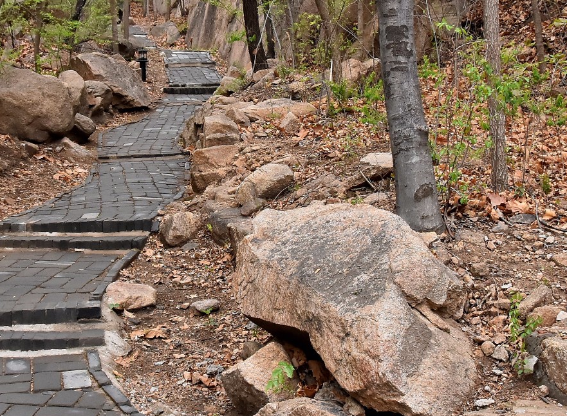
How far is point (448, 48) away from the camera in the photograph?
1214 centimetres

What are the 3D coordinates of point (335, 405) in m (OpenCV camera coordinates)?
(0.28, 1.10, 4.51)

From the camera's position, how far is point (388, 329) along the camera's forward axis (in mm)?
4352

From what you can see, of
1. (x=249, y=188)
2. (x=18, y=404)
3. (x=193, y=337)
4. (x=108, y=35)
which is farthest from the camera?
(x=108, y=35)

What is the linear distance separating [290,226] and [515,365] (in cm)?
159

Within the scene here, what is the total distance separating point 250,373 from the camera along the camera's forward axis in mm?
5037

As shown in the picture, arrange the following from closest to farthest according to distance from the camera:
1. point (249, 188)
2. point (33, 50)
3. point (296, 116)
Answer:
point (249, 188) → point (296, 116) → point (33, 50)

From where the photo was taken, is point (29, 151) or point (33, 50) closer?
point (29, 151)

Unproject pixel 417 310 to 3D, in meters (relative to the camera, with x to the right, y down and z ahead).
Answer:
(0.76, 0.58, 4.66)

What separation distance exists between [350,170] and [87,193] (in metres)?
4.84

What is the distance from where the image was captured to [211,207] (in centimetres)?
858

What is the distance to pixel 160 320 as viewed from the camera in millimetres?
6883

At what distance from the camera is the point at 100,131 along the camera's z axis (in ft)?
52.6

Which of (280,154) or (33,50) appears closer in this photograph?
(280,154)

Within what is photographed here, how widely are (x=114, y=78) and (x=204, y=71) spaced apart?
21.9 feet

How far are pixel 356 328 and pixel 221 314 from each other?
8.41ft

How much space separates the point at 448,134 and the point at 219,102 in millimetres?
7900

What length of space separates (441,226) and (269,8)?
39.9ft

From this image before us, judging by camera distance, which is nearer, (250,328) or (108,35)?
(250,328)

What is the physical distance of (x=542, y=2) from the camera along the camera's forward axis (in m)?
13.6

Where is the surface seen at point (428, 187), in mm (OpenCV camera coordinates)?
(1045, -150, 5853)

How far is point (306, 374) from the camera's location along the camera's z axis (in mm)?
4976

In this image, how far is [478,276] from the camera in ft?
17.6
